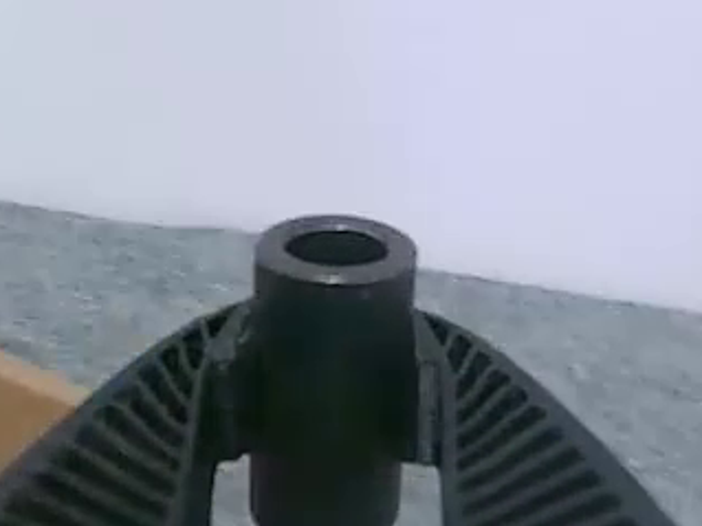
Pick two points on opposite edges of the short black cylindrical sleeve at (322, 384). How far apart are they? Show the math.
Actual size ≈ 1.9 cm
Edges: (254, 384), (414, 384)
Apparent size = 414 - 254 = 160 px
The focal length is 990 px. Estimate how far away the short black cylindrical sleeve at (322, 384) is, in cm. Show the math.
Distance from the camera = focal length · actual size / apparent size = 990 · 1.9 / 160 = 11.8 cm
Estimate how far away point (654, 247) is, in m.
0.437
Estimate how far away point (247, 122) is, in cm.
39.7
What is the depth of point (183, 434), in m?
0.101
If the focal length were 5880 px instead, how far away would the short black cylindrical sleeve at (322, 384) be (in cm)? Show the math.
Distance from the camera = focal length · actual size / apparent size = 5880 · 1.9 / 160 = 69.8 cm
